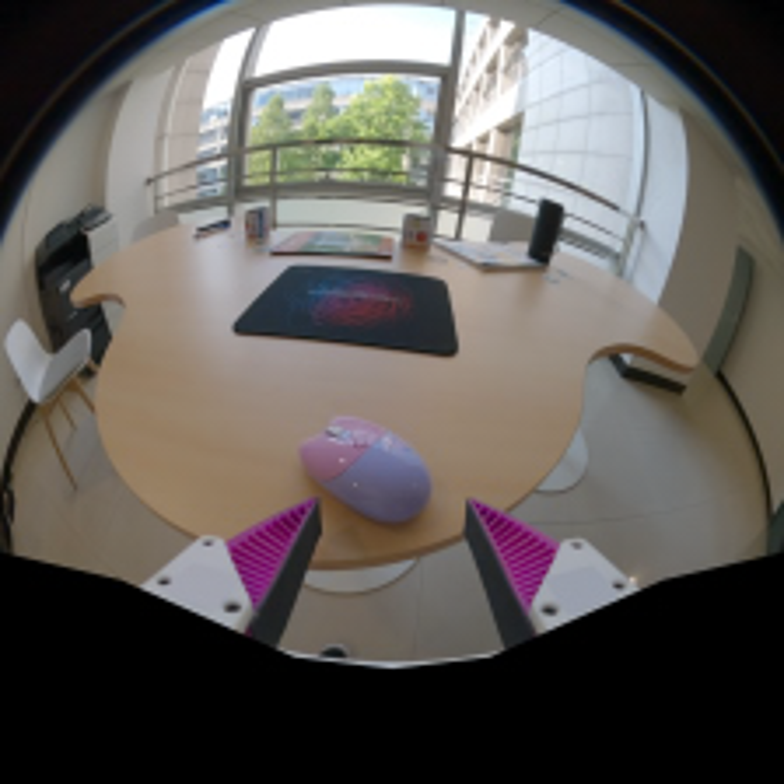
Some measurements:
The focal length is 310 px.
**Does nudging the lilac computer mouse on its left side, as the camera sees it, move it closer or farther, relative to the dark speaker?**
closer

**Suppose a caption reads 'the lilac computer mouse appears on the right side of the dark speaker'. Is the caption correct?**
no

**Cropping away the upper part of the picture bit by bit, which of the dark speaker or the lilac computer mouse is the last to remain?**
the lilac computer mouse

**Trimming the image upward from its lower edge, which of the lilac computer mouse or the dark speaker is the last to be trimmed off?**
the dark speaker

